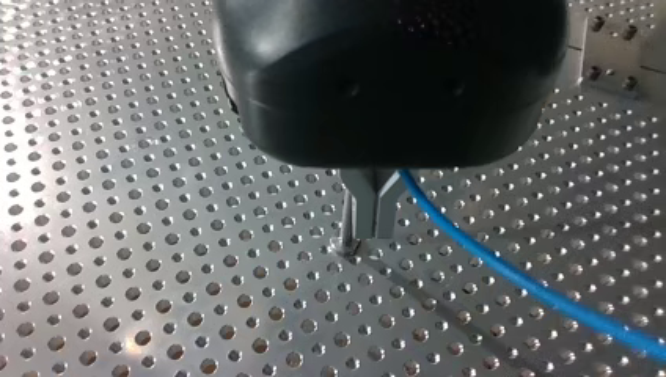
Operator: At what distance from the camera does the surface at (237, 280) appear? [inches] Tell me briefly.
Robot: Somewhere near 11.3 inches.
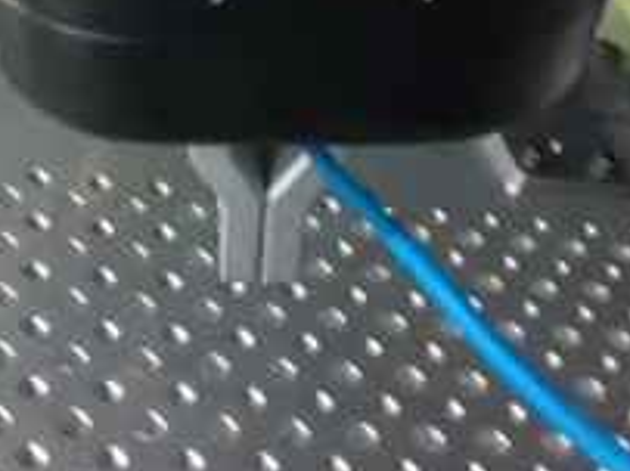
Operator: At what distance from the camera does the surface at (383, 243) appear? [inches] Tell me briefly.
Robot: Somewhere near 12.6 inches.
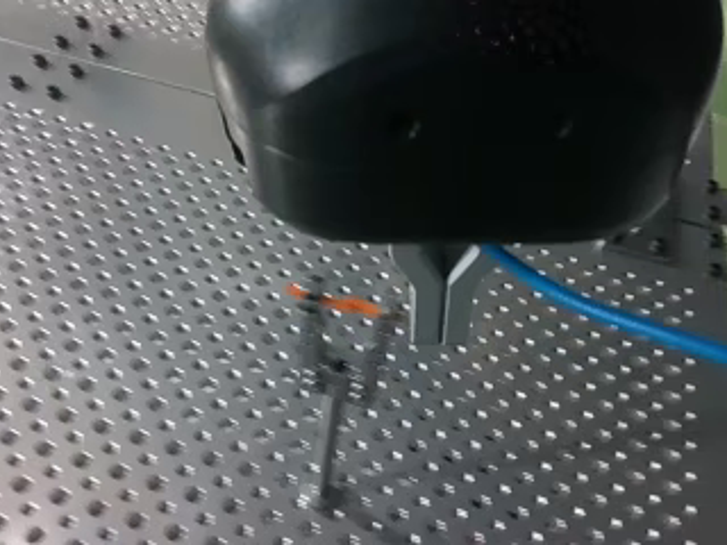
Operator: At what distance from the camera does the surface at (362, 325) appear? [inches] Tell me briefly.
Robot: Somewhere near 16.7 inches.
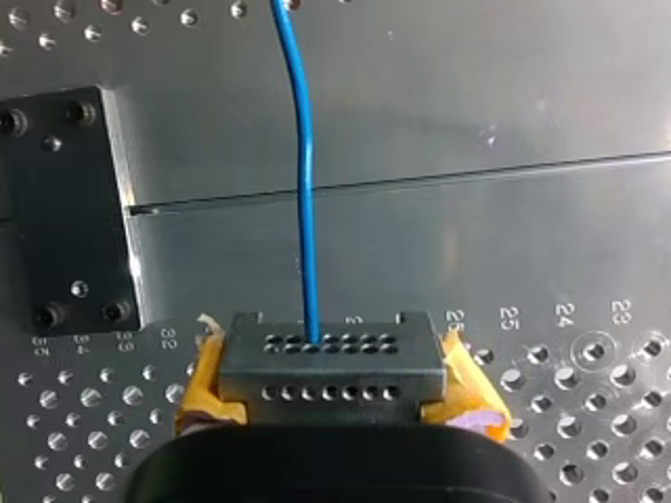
Operator: At what distance from the camera does the surface at (357, 365) appear? [inches] Tell me briefly.
Robot: Somewhere near 4.5 inches.
